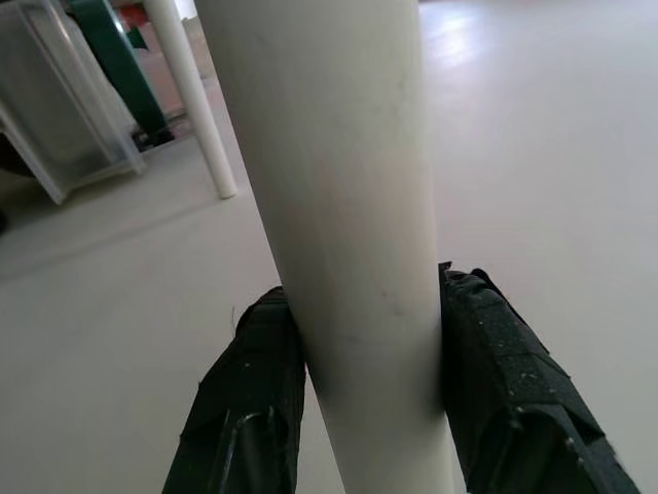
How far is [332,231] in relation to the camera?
63mm

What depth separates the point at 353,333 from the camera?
7.1 centimetres

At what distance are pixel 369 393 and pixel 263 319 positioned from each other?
0.02 m

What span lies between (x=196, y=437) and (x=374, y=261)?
0.120 ft

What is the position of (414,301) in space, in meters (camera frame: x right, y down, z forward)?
(0.014, 0.010, 0.069)

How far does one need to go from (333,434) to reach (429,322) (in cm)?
3.7

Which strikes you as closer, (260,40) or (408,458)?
(260,40)

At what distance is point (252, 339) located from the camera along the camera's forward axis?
7.2 centimetres

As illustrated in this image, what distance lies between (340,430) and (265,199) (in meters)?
0.05

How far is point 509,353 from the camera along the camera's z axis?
0.06m

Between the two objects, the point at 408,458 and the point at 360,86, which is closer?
the point at 360,86

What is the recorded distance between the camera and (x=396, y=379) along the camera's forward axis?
0.246 ft

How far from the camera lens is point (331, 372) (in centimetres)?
7.8

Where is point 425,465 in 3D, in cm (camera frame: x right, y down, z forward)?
(2.1, 4.8, 8.9)

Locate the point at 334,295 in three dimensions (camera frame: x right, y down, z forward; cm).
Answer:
(0.1, 0.9, 6.8)

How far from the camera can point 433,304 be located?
0.238ft

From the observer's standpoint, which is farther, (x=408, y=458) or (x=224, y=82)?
(x=408, y=458)

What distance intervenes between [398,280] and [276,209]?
0.02 m

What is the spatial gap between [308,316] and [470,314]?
28 millimetres

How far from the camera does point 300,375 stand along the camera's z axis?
0.270 feet

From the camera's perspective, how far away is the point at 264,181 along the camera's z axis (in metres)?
0.06
